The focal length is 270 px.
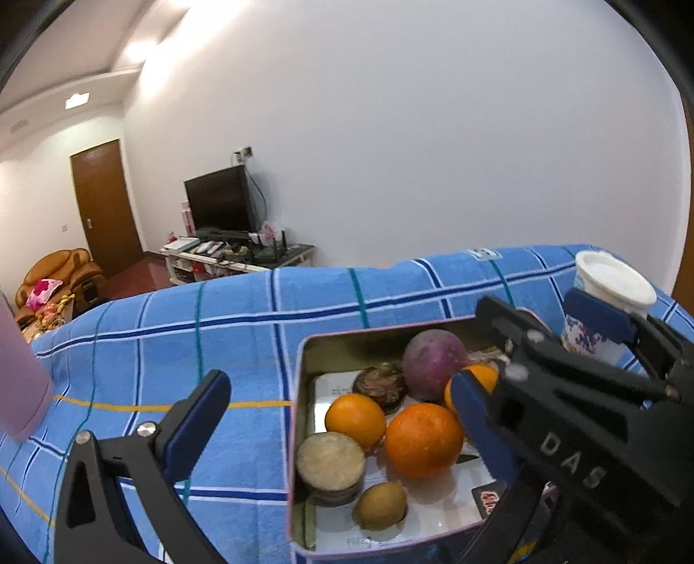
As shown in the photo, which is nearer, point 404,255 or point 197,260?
point 404,255

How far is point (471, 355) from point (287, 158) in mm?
1469

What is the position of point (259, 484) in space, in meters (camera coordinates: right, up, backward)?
(-0.052, -0.121, -0.134)

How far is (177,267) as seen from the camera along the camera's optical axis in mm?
2000

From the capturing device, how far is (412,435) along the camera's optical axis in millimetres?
128

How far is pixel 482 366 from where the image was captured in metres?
0.147

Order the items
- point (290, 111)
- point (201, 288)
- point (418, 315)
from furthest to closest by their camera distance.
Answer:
point (290, 111) > point (201, 288) > point (418, 315)

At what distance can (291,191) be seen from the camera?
1.439 meters

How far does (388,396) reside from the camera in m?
0.170

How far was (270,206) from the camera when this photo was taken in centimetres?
157.4

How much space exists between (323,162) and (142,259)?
3.745 meters

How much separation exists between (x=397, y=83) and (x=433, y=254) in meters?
0.819

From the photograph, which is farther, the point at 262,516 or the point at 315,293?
the point at 315,293

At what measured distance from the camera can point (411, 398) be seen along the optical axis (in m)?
0.175

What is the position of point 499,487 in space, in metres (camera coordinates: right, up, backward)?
(0.099, -0.118, -0.110)

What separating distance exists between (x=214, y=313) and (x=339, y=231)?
1233 millimetres

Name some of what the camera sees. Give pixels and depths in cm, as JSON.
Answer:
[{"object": "metal tin", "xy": [304, 360], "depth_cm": 18.3}, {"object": "blue cloth", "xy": [173, 347], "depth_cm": 21.7}, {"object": "purple round fruit", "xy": [432, 363], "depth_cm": 16.2}, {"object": "small green-brown fruit", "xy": [380, 505], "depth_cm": 10.2}]

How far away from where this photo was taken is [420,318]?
22.7 cm
